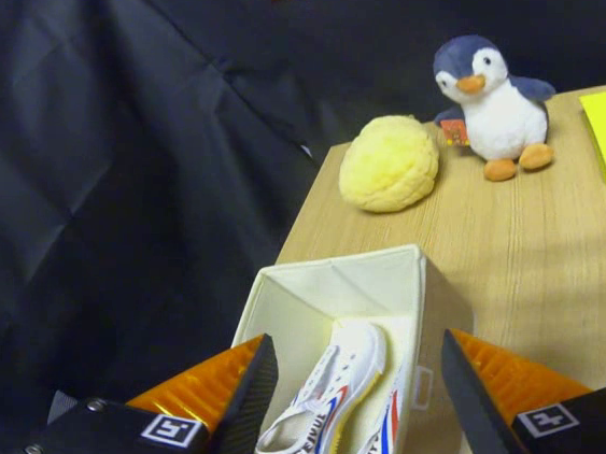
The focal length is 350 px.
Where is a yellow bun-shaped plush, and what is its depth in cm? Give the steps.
Location: (390, 164)
Edge pixels: (339, 164), (439, 164)
Size in the image = 439 - 339 = 100 px
Physical size ≈ 16.7 cm
Distance = focal length × physical size / size in the image = 350 × 16.7 / 100 = 58.5 cm
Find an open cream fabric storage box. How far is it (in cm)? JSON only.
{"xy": [394, 284], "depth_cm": 35.9}
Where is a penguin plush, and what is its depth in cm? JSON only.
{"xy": [493, 107], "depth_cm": 47.4}
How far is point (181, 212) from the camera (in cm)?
101.3
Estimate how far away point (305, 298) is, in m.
0.43
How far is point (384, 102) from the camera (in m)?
0.96
